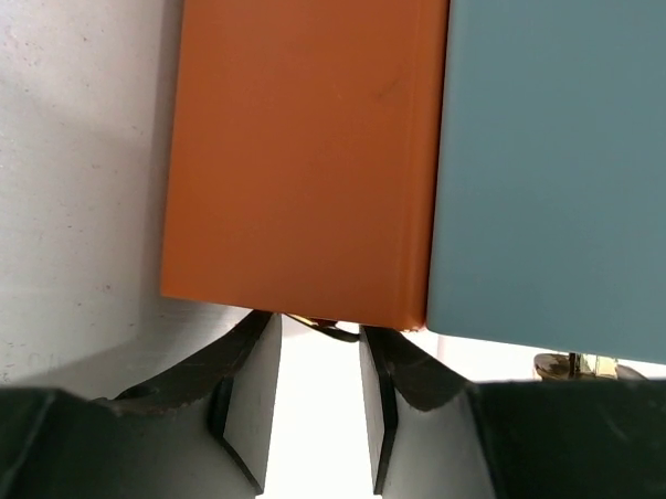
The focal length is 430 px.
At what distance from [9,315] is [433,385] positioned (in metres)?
0.084

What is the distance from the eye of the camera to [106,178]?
0.105 metres

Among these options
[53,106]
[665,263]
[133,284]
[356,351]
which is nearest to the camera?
[665,263]

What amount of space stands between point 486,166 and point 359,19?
43 millimetres

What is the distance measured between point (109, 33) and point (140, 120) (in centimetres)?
2.0

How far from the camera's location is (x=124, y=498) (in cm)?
4.5

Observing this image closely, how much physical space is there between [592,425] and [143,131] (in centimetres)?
11.6

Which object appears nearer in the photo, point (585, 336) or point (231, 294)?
point (585, 336)

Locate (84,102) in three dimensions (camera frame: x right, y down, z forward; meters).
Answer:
(-0.057, -0.034, 0.099)

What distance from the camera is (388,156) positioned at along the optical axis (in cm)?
8.9

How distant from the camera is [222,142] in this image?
10.7 centimetres

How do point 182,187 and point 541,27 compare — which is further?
point 182,187

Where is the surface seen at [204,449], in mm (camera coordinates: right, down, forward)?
(-19, 29, 61)

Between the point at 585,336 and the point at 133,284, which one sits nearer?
the point at 585,336

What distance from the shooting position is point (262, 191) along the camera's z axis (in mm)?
101

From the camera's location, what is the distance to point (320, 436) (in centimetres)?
22.9

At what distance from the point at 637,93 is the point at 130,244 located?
0.376ft

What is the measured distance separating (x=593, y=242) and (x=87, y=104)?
109mm

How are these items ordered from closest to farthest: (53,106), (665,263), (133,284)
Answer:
(665,263)
(53,106)
(133,284)

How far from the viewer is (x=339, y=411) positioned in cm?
25.2

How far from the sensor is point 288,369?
193 mm

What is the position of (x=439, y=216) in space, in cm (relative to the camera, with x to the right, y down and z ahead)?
(2.1, -0.6, 8.5)

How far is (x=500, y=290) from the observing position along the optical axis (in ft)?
0.259
